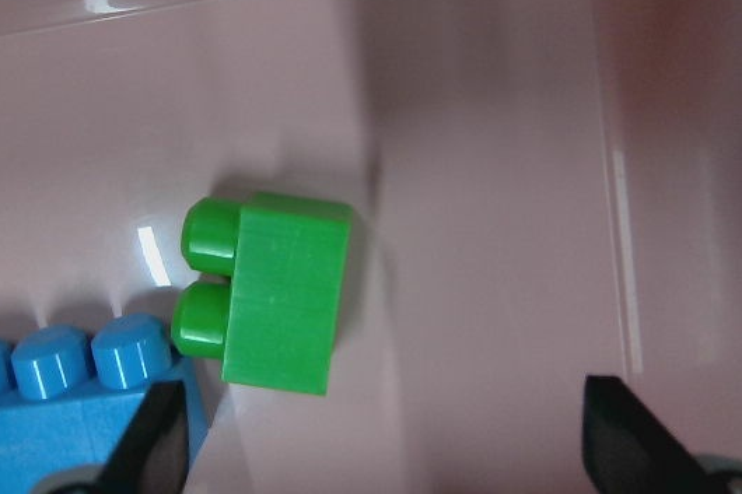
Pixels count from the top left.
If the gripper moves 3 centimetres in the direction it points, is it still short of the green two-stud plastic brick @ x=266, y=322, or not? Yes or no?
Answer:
yes
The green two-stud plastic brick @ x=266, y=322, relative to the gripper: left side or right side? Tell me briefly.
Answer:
Compared with the jaws, the green two-stud plastic brick @ x=266, y=322 is off to the left.
